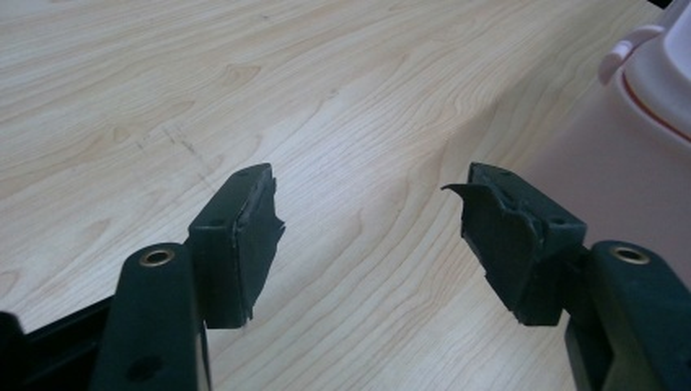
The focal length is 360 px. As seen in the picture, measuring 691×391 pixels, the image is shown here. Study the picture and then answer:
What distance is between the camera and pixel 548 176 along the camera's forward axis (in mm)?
210

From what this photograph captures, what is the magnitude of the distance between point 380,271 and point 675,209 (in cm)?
15.6

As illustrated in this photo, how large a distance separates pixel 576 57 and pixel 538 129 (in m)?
0.146

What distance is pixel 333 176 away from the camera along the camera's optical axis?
0.266m

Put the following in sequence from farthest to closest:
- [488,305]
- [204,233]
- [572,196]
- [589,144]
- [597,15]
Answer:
1. [597,15]
2. [488,305]
3. [572,196]
4. [589,144]
5. [204,233]

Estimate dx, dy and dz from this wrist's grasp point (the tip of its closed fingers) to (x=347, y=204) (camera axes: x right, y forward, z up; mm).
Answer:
(-3, 148, -11)

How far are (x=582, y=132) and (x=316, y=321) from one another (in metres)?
0.180

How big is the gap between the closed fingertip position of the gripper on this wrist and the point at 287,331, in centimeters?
13.5

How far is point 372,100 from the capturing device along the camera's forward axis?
0.313 meters

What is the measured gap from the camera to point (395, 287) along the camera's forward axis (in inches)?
9.07

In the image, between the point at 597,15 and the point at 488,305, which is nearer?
the point at 488,305

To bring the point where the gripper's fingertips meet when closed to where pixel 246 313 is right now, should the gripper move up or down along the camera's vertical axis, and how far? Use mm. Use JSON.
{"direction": "down", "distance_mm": 32}

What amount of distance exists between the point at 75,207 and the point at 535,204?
256mm

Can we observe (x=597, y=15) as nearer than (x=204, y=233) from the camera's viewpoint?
No

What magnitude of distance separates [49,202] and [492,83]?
37.7cm

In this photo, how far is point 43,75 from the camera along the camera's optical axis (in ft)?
0.877

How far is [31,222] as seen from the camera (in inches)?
8.37

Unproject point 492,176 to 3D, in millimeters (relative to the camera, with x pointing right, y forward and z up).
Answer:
(41, 98, 5)

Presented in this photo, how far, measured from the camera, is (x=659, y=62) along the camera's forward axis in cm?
14.8

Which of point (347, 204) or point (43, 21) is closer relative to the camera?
point (347, 204)

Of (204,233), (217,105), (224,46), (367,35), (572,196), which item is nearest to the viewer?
(204,233)

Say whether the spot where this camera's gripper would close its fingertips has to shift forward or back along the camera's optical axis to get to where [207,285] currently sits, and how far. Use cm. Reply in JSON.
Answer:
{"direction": "back", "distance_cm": 2.9}

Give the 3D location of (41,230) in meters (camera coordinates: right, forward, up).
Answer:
(-0.183, 0.211, -0.021)

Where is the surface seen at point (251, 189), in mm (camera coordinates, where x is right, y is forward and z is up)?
(-24, 92, 2)

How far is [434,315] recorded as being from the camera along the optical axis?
8.88 inches

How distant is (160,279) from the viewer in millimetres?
65

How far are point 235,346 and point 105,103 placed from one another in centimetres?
20.6
